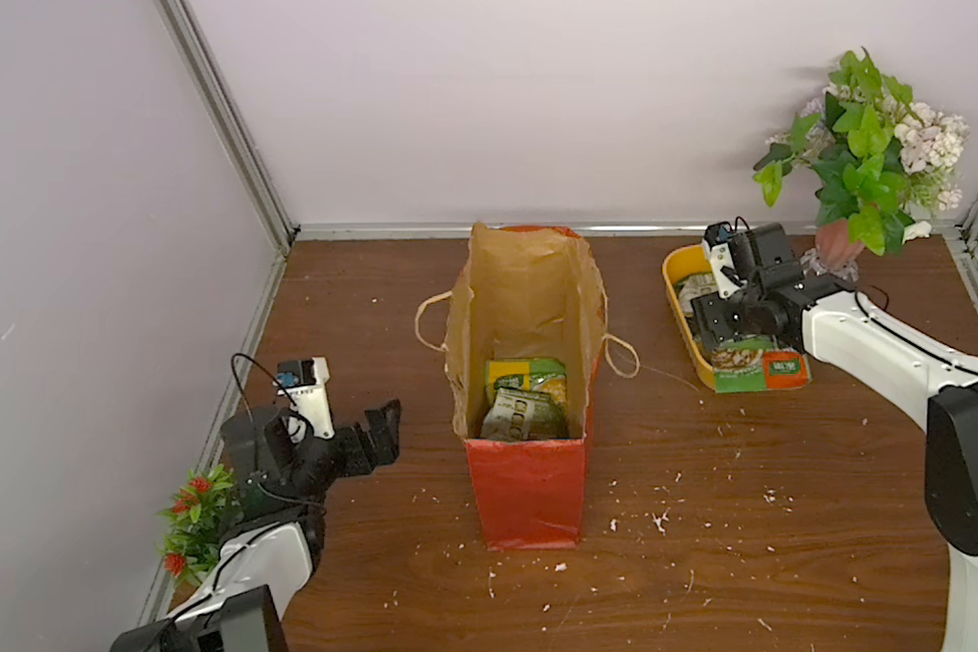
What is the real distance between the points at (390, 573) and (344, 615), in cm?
6.6
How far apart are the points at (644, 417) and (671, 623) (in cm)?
27.3
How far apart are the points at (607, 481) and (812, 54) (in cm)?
64.3
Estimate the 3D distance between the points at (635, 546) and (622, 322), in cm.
34.9
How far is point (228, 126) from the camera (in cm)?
107.4
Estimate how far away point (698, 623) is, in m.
0.834
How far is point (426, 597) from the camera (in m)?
0.860
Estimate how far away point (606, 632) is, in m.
0.832
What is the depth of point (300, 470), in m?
0.754
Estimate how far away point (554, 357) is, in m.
1.060
